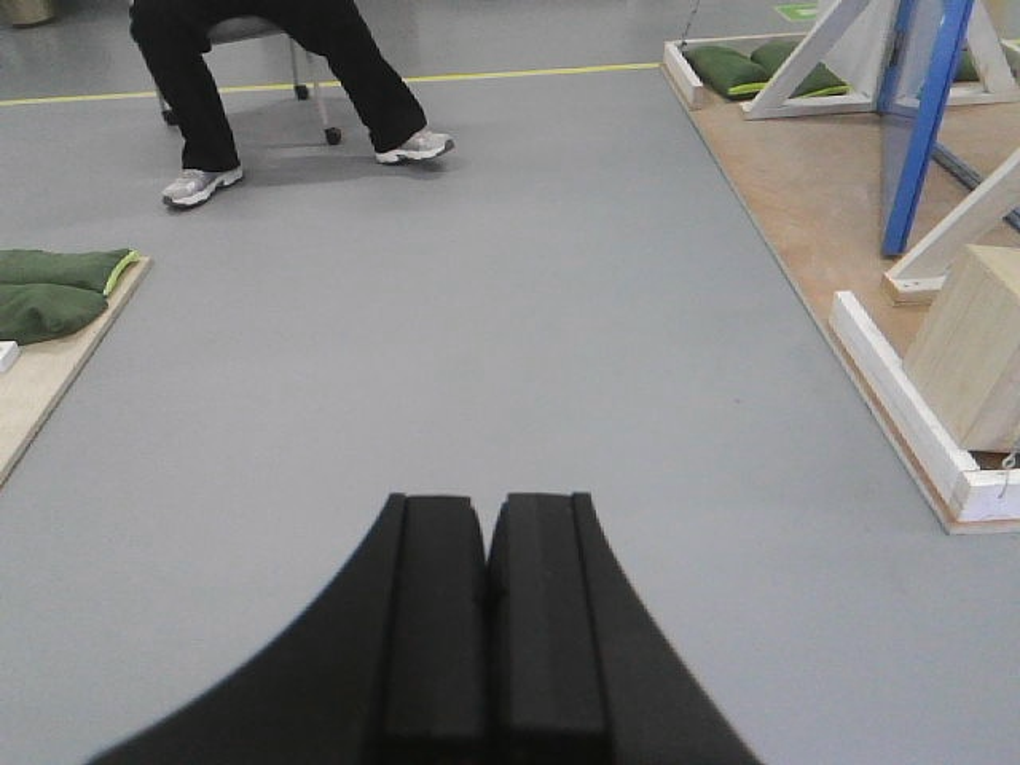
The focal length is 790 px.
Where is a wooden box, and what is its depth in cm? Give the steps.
Position in the image: (961, 362)
Opposite edges: (961, 252), (961, 447)
Size in pixels = 447 - 252 = 195 px
Physical size: about 30.2 cm
Depth = focal length * physical size / size in pixels = 790 * 30.2 / 195 = 122.3 cm
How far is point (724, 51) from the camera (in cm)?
292.1
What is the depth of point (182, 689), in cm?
107.3
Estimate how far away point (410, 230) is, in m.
2.115
